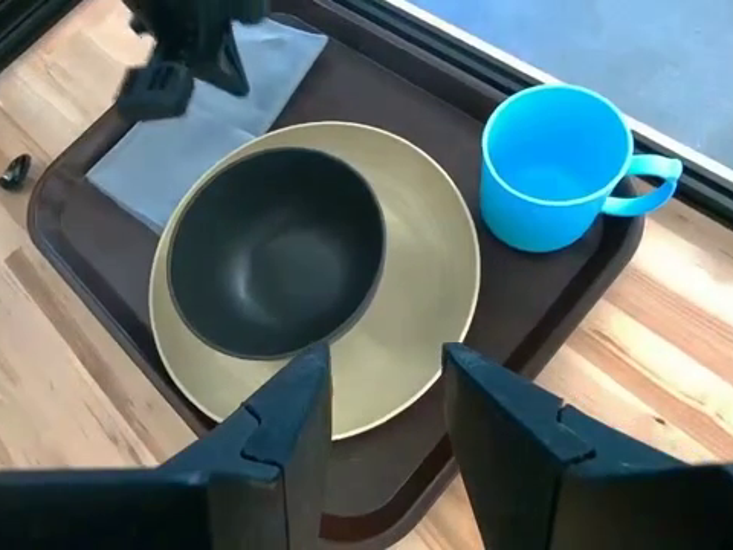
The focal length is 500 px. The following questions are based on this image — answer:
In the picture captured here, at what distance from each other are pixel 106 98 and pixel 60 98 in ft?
0.199

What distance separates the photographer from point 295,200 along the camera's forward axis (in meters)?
0.370

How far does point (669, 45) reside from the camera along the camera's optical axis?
55.98 inches

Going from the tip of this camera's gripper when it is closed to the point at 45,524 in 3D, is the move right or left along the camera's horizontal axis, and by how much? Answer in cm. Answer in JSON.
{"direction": "left", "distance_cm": 3.0}

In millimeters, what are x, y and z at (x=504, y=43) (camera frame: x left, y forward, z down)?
(-418, 1523, -703)

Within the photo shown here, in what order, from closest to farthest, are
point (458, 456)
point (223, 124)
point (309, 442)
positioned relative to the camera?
point (309, 442) → point (458, 456) → point (223, 124)

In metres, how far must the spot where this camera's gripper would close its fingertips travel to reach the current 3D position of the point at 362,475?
0.260

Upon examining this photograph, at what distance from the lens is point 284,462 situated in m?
0.060

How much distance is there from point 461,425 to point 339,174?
0.882 feet

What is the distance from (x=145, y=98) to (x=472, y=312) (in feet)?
0.874

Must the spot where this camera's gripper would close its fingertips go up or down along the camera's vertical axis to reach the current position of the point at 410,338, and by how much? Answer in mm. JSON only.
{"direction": "down", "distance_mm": 27}

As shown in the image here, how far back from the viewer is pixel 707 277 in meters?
0.351

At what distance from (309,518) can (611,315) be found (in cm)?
33.0

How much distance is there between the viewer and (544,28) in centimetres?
152.0

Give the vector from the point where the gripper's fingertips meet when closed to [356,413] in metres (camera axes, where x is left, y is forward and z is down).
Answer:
(0.014, 0.235, 0.077)

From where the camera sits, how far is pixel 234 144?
0.448 meters

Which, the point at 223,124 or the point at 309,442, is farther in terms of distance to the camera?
the point at 223,124

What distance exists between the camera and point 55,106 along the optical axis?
52.5cm

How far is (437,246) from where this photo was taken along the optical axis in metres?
0.375

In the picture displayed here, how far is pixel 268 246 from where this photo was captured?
0.382m

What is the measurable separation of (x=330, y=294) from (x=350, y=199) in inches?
2.79

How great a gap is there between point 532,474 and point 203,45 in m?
0.379

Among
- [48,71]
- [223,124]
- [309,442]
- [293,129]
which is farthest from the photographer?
[48,71]

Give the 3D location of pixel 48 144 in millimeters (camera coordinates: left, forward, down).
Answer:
(336, 507, -138)

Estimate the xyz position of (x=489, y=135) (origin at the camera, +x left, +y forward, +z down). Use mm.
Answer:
(-78, 320, -89)

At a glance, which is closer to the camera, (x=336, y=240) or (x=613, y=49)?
(x=336, y=240)
